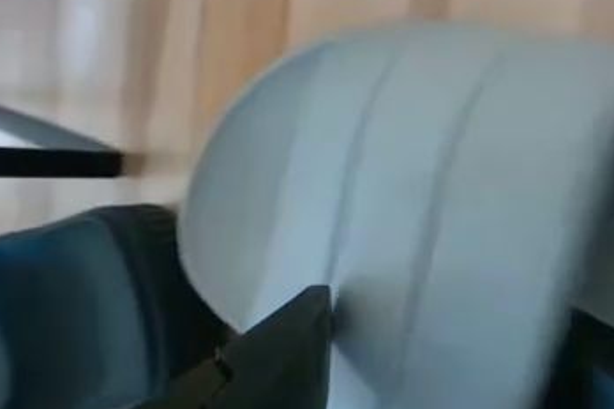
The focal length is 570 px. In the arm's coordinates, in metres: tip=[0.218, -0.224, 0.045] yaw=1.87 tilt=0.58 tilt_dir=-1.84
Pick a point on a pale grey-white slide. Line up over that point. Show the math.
Pale grey-white slide: at (509, 244)
Spot straight below the gripper: (424, 311)
Gap right in the image ≈ 0.020 m
Gap up in the image ≈ 0.015 m
Image right, in the arm's axes = (cos(yaw), sin(yaw)) = (cos(1.87), sin(1.87)) = (-0.295, 0.956)
Image up, in the arm's axes = (-sin(yaw), cos(yaw)) = (-0.956, -0.295)
Move = gap right × image right + gap up × image up = 0.020 × (-0.295, 0.956) + 0.015 × (-0.956, -0.295) = (-0.020, 0.015) m
Goal = tip + move = (0.218, -0.224) + (-0.020, 0.015) = (0.198, -0.209) m
Length of the move = √((-0.020)² + 0.015²) = 0.025 m
Lined up already (within 0.02 m)? 0.025 ≥ 0.02, so no
